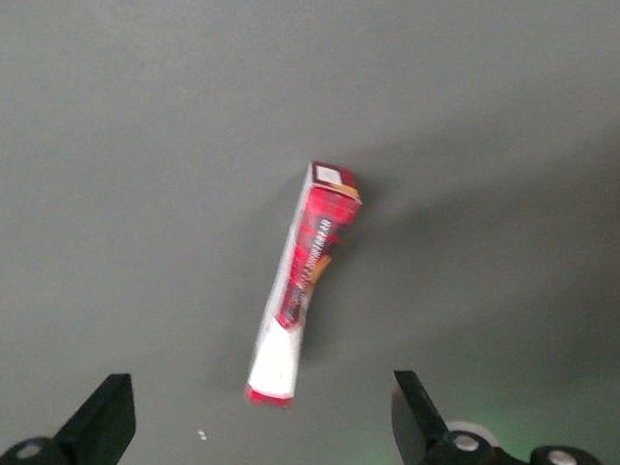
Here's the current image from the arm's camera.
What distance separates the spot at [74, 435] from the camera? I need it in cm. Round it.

The spot at [74, 435] sits about 11 cm away.

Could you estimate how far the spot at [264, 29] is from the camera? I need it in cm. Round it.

Depth: 39 cm.

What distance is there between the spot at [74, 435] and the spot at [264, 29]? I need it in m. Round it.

approx 0.36 m

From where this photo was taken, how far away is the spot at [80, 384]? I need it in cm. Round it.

About 51 cm from the camera.

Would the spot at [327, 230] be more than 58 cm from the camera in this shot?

no

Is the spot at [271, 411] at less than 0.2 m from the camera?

no

